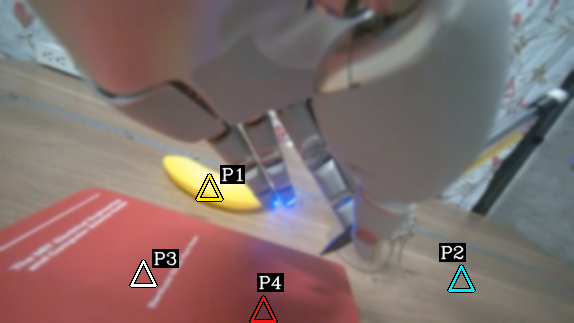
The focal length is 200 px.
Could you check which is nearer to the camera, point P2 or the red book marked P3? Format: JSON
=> {"value": "red book marked P3"}
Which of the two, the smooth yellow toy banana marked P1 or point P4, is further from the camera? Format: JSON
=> {"value": "smooth yellow toy banana marked P1"}
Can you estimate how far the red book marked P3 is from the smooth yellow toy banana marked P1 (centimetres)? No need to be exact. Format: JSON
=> {"value_cm": 13}
